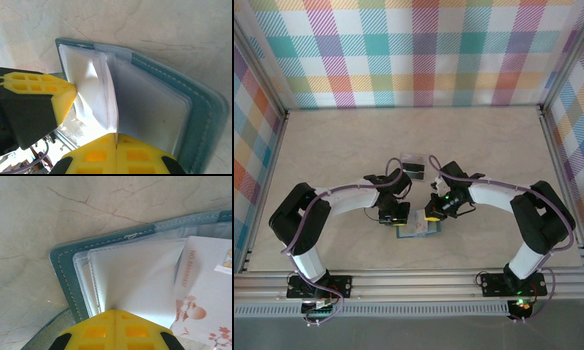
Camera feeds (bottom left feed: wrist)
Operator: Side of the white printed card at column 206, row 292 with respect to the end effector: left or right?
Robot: right
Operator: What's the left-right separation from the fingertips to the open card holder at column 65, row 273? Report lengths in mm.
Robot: 27 mm to the left
